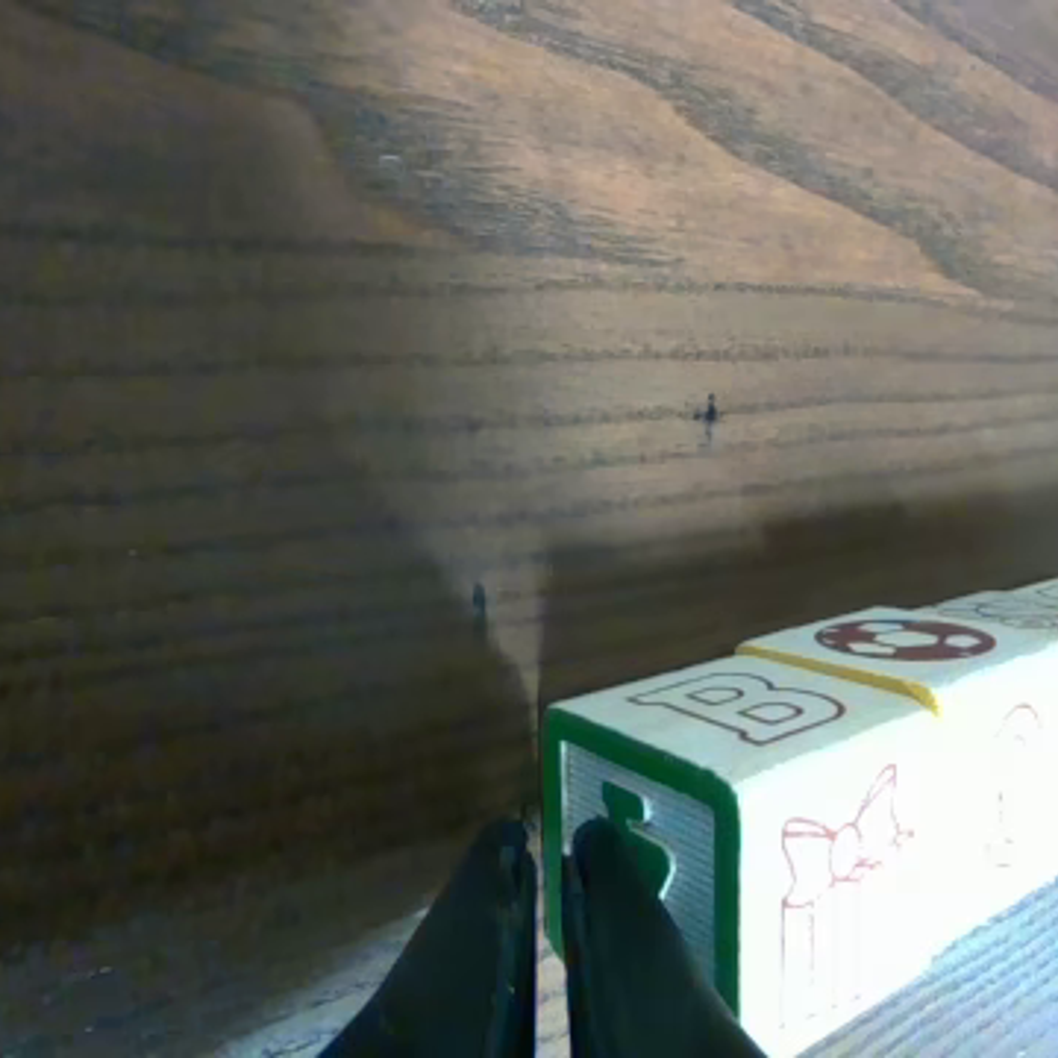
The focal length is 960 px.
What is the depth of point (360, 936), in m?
0.09
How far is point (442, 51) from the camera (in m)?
0.09
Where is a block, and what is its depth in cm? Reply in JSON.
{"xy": [768, 768], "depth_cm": 8.3}
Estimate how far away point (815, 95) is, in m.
0.12
